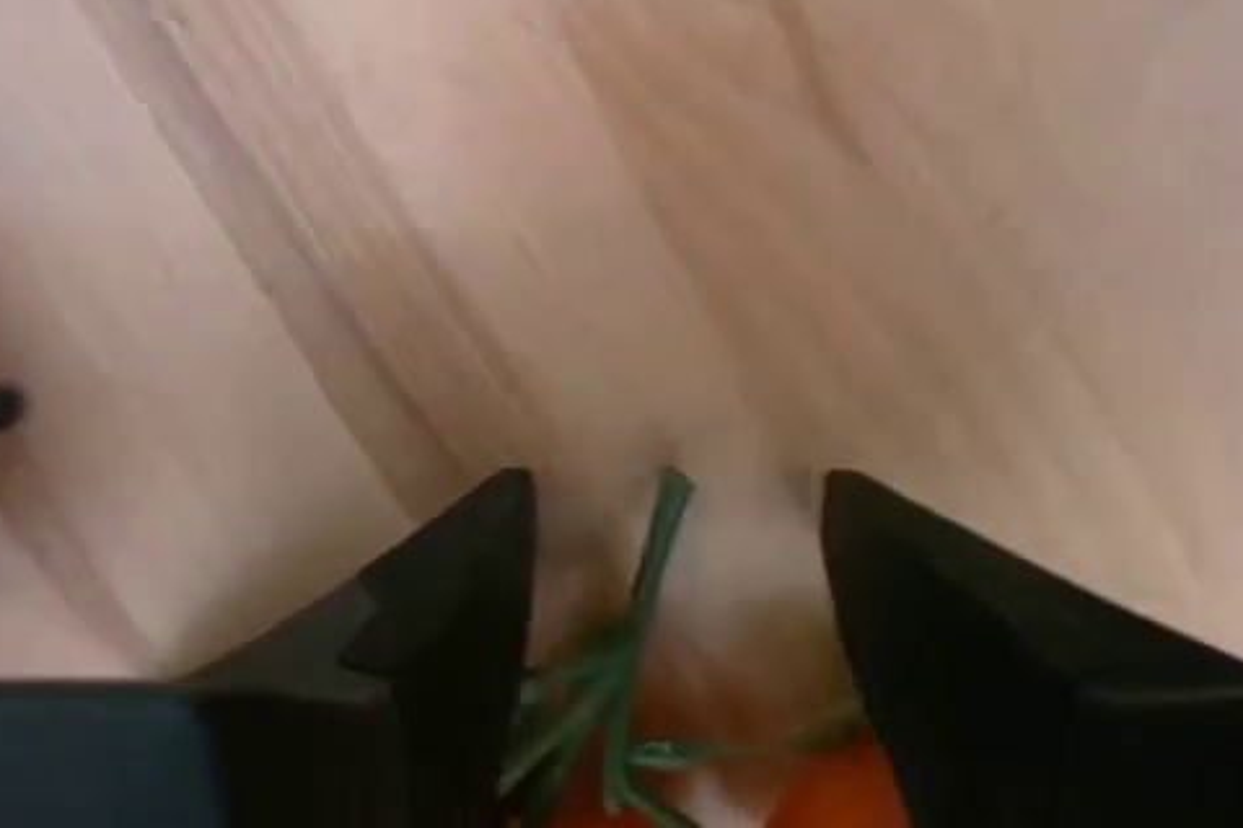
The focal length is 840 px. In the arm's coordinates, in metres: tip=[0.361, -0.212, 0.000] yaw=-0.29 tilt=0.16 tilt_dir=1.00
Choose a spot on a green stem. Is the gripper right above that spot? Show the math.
Green stem: pixel (640, 596)
Spot straight below the gripper: (687, 516)
Gap right in the image ~ -0.006 m
Gap up in the image ~ -0.012 m
Image right, in the arm's axes = (cos(yaw), sin(yaw)) = (cos(-0.29), sin(-0.29)) = (0.958, -0.286)
Image up, in the arm's axes = (-sin(yaw), cos(yaw)) = (0.286, 0.958)
Move = gap right * image right + gap up * image up = -0.006 * (0.958, -0.286) + (-0.012) * (0.286, 0.958) = (-0.009, -0.010) m
Goal = tip + move = (0.361, -0.212) + (-0.009, -0.010) = (0.352, -0.222) m
Length of the move = sqrt((-0.009)**2 + (-0.010)**2) = 0.013 m
Lined up (within 0.02 m)? 0.013 < 0.02, so yes
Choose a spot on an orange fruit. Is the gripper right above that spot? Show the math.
Orange fruit: pixel (809, 790)
Spot straight below the gripper: (687, 516)
Gap right in the image ~ 0.018 m
Gap up in the image ~ -0.042 m
Image right, in the arm's axes = (cos(yaw), sin(yaw)) = (cos(-0.29), sin(-0.29)) = (0.958, -0.286)
Image up, in the arm's axes = (-sin(yaw), cos(yaw)) = (0.286, 0.958)
Move = gap right * image right + gap up * image up = 0.018 * (0.958, -0.286) + (-0.042) * (0.286, 0.958) = (0.005, -0.045) m
Goal = tip + move = (0.361, -0.212) + (0.005, -0.045) = (0.366, -0.257) m
Length of the move = sqrt(0.005**2 + (-0.045)**2) = 0.045 m
Lined up (within 0.02 m)? 0.045 >= 0.02, so no
